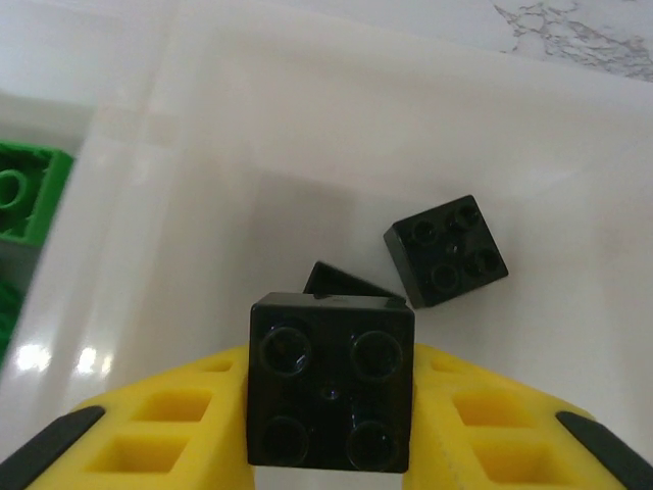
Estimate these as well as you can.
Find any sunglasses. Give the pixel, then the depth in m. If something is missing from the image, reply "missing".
missing
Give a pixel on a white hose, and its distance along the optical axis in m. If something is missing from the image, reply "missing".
missing
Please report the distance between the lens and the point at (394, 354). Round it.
0.07 metres
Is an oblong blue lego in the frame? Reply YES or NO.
NO
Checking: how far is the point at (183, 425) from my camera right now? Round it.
0.06 metres
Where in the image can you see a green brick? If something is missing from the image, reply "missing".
(26, 194)
